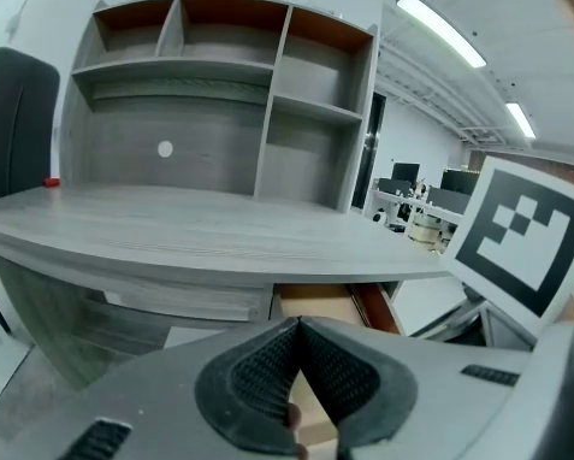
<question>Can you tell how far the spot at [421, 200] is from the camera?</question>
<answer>225.5 cm</answer>
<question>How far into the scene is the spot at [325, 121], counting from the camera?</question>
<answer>50.3 cm</answer>
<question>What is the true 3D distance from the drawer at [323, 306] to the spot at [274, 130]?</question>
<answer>49.7 cm</answer>
